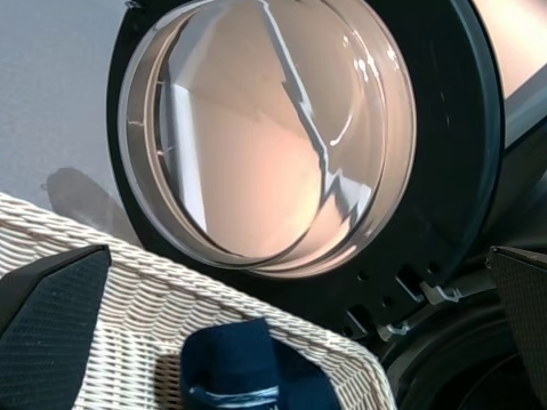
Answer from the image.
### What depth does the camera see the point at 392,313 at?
40.5 cm.

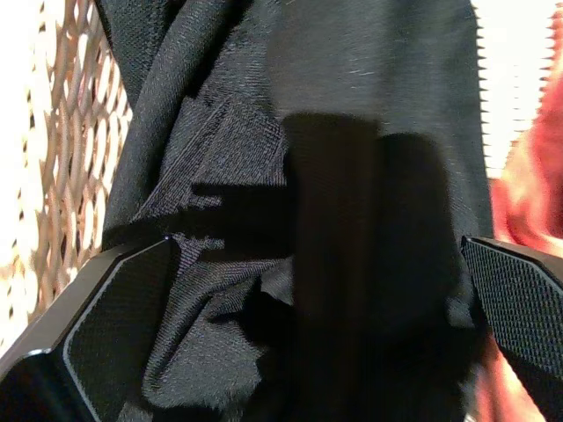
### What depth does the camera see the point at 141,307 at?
8.9 cm.

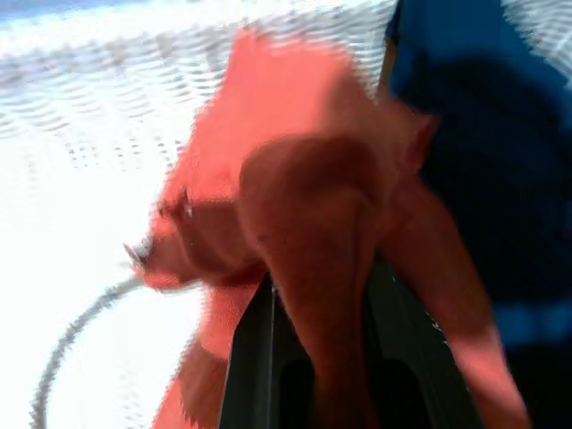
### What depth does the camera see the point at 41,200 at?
17.2 cm.

